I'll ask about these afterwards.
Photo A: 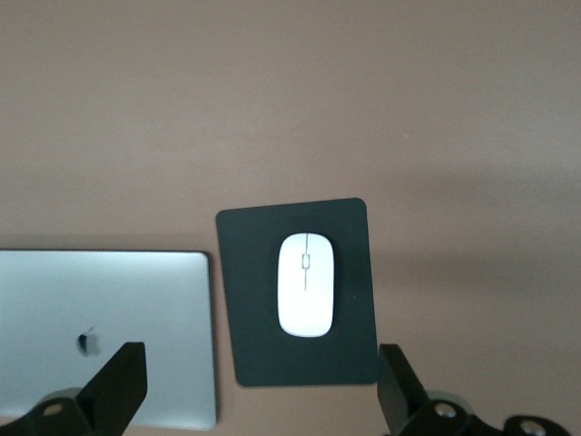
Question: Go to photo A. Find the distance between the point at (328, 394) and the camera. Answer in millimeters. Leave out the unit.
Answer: 444

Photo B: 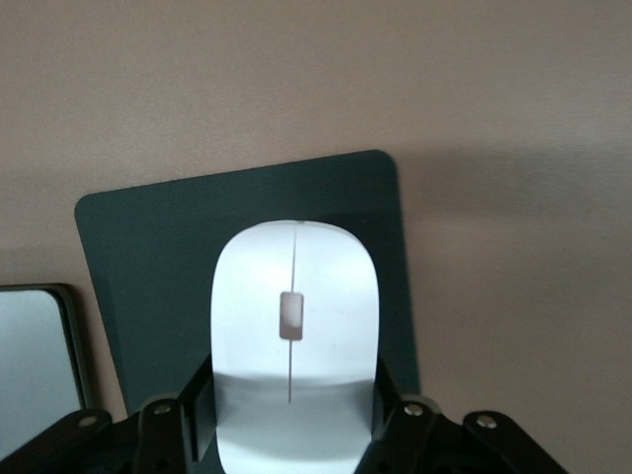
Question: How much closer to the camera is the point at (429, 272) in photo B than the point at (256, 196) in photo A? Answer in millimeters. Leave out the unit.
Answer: 241

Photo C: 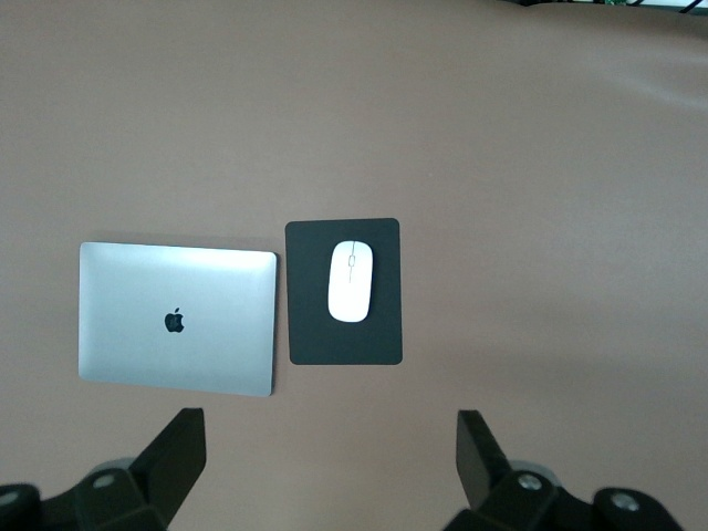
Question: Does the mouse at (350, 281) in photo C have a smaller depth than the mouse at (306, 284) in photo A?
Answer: no

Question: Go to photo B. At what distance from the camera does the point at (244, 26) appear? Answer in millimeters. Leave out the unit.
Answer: 169

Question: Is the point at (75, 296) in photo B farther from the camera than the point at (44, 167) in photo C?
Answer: no

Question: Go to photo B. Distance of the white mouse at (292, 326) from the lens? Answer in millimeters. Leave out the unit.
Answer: 127

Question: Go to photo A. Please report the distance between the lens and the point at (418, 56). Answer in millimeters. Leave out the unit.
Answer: 388

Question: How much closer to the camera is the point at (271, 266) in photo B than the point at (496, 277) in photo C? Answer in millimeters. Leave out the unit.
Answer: 469

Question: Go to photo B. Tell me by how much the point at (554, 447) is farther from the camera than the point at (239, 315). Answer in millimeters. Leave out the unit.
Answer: 68

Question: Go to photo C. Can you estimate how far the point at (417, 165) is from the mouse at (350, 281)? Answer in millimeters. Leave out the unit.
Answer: 187

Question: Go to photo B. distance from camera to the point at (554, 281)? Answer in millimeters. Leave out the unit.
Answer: 181

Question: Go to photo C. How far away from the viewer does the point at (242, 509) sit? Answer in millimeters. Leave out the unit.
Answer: 644

